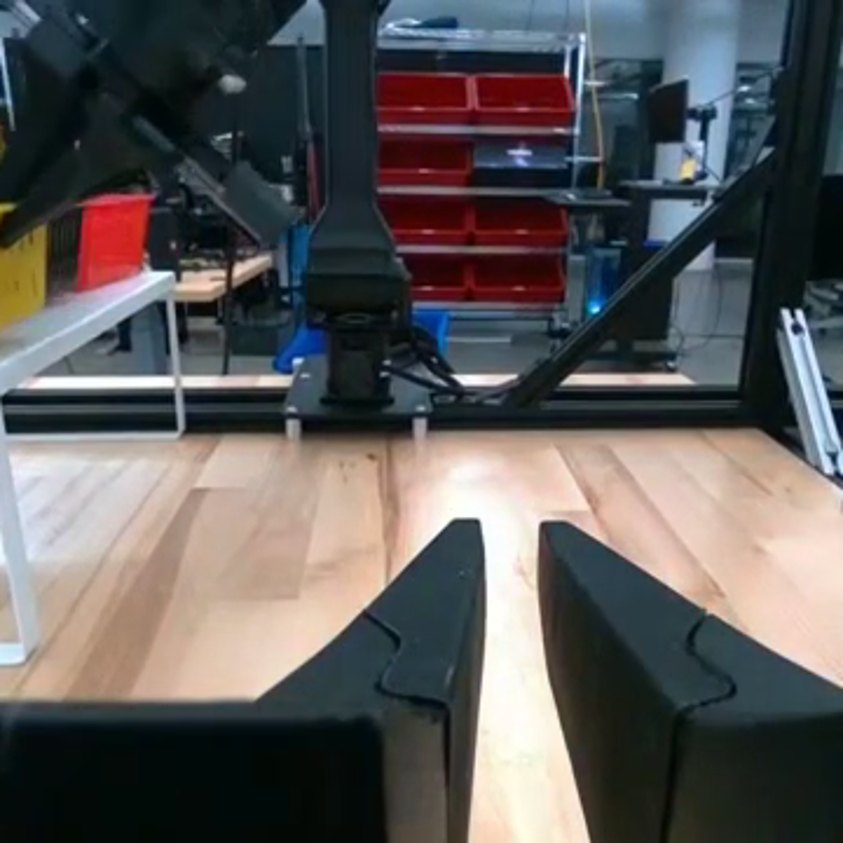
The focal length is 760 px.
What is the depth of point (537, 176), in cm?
365.2
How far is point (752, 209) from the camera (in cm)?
63.6
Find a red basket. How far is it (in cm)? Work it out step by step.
Position in the image: (518, 101)
Opposite edges: (476, 100), (572, 100)
Size in pixels = 572 − 476 = 96 px
Physical size ≈ 45.4 cm
Depth = focal length × physical size ÷ size in pixels = 760 × 45.4 ÷ 96 = 359.4 cm
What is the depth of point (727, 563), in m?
0.450
